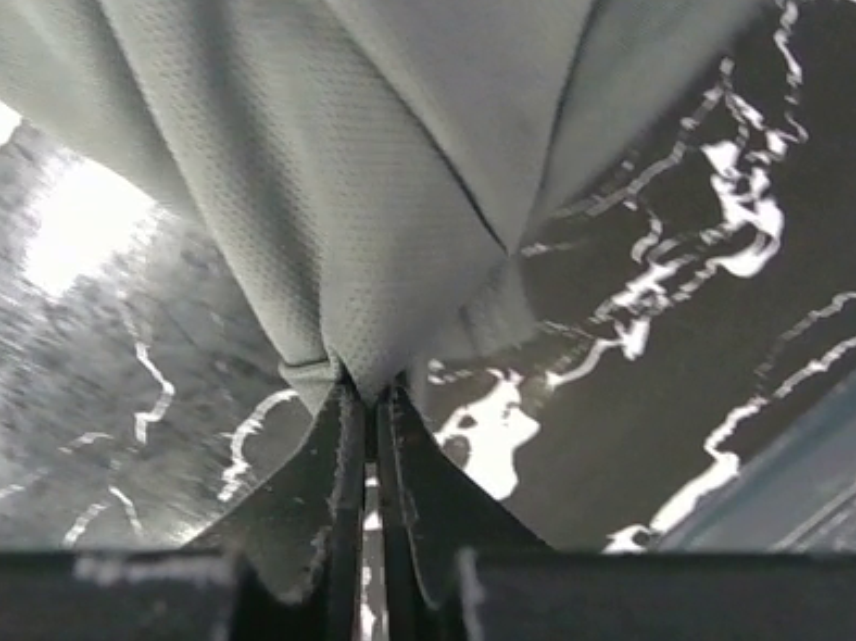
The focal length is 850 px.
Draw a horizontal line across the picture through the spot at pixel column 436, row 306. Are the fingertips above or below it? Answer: Below.
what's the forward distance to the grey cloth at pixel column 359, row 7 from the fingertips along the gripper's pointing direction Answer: About 4.0 centimetres.
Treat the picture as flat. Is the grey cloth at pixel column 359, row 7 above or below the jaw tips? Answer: Above.
